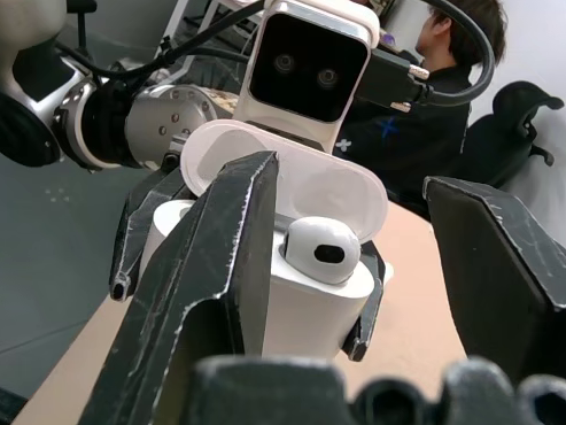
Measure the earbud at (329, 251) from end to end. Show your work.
Physical span ≈ 1.8 cm
Endpoints: (287, 230), (356, 264)
Span in the image = √((356 − 287)² + (264 − 230)²) = 77 px
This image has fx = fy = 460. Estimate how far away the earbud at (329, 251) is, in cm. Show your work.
Depth = focal length × physical span / span in the image = 460 × 1.8 / 77 = 10.8 cm
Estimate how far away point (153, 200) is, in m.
0.13
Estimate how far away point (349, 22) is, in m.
0.16
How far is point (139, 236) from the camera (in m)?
0.12
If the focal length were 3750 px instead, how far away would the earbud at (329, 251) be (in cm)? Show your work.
Depth = focal length × physical span / span in the image = 3750 × 1.8 / 77 = 87.7 cm
